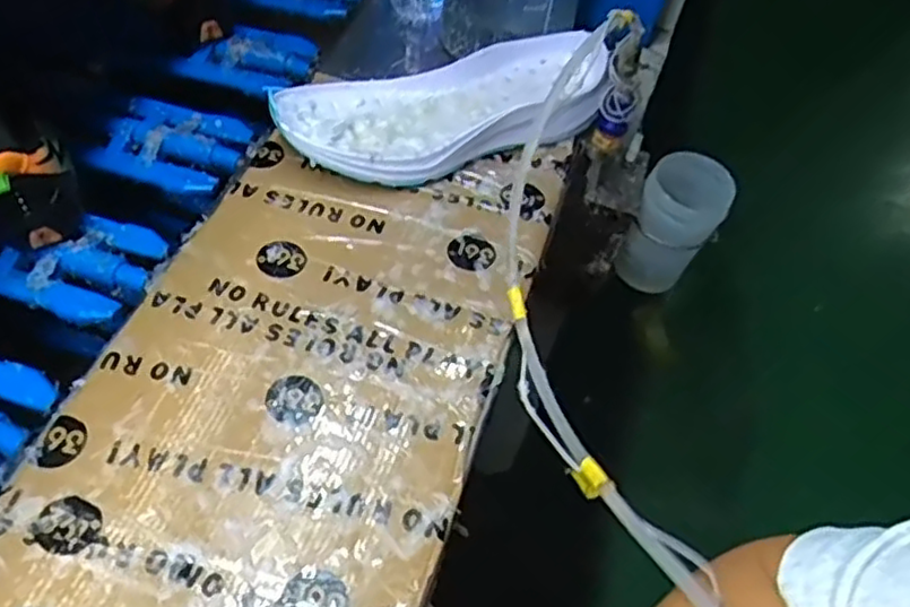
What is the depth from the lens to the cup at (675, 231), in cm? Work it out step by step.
Opposite edges: (706, 155), (637, 291)
Physical span parallel to the image plane ≈ 14.3 cm
Span in pixels = sqrt((706 - 637)^2 + (291 - 155)^2) = 153 px
Focal length ≈ 750 px
Distance from the camera = focal length * physical span / span in pixels = 750 * 14.3 / 153 = 70.1 cm
